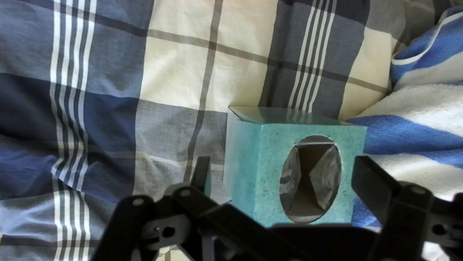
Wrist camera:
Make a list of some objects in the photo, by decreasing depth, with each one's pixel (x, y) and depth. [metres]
- blue white striped towel: [415, 133], 0.370 m
- plaid blanket: [102, 103], 0.309 m
- teal tissue box: [281, 165], 0.243 m

